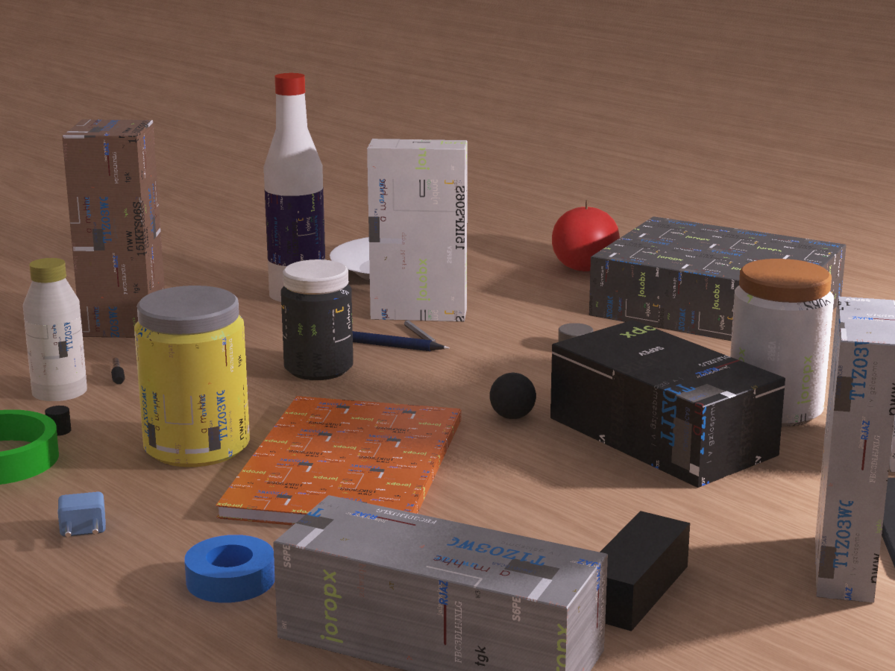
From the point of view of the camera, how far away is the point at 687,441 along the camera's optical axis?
1.20 m

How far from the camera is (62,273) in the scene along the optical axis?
133.9 cm

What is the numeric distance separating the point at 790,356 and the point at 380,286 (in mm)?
443

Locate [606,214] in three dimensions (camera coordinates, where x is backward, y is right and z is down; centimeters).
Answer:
(-168.5, 17.3, -13.2)

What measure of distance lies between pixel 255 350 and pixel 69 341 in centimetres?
19.5

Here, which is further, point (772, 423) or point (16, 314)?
point (16, 314)

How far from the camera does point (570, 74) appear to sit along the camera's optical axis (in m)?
2.74

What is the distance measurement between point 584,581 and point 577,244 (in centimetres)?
78.1

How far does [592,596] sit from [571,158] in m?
1.30

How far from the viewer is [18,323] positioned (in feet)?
5.08

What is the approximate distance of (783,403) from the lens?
4.247 feet

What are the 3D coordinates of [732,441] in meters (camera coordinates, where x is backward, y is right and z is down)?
(-1.210, 0.223, 0.083)

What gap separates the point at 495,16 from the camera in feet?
10.96

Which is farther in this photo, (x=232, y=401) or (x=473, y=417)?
(x=473, y=417)

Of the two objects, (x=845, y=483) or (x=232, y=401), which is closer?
(x=845, y=483)

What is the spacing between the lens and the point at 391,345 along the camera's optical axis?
148.1 cm

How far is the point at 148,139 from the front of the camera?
4.872ft

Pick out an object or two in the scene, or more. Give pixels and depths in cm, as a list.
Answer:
- ball (512, 395): 130.1 cm
- jar (192, 376): 120.3 cm
